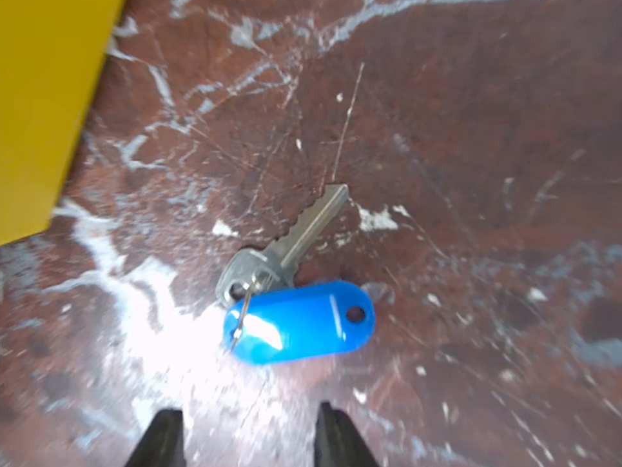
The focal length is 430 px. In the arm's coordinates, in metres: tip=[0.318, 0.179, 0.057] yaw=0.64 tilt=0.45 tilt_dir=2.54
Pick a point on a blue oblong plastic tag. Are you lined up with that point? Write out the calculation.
Blue oblong plastic tag: pixel (302, 323)
Spot straight below the gripper: (270, 349)
Error right in the image ≈ 0.010 m
Error up in the image ≈ 0.008 m
Image right, in the arm's axes = (cos(yaw), sin(yaw)) = (cos(0.64), sin(0.64)) = (0.802, 0.597)
Image up, in the arm's axes = (-sin(yaw), cos(yaw)) = (-0.597, 0.802)
Move = error right × image right + error up × image up = 0.010 × (0.802, 0.597) + 0.008 × (-0.597, 0.802) = (0.003, 0.012) m
Target = tip + move = (0.318, 0.179) + (0.003, 0.012) = (0.321, 0.191) m
Length of the move = √(0.003² + 0.012²) = 0.012 m
Lined up (within 0.02 m)? 0.012 < 0.02, so yes
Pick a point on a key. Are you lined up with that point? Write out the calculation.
Key: pixel (259, 271)
Spot straight below the gripper: (270, 349)
Error right in the image ≈ -0.005 m
Error up in the image ≈ 0.020 m
Image right, in the arm's axes = (cos(yaw), sin(yaw)) = (cos(0.64), sin(0.64)) = (0.802, 0.597)
Image up, in the arm's axes = (-sin(yaw), cos(yaw)) = (-0.597, 0.802)
Move = error right × image right + error up × image up = -0.005 × (0.802, 0.597) + 0.020 × (-0.597, 0.802) = (-0.016, 0.013) m
Target = tip + move = (0.318, 0.179) + (-0.016, 0.013) = (0.302, 0.192) m
Length of the move = √((-0.016)² + 0.013²) = 0.021 m
Lined up (within 0.02 m)? 0.021 ≥ 0.02, so no
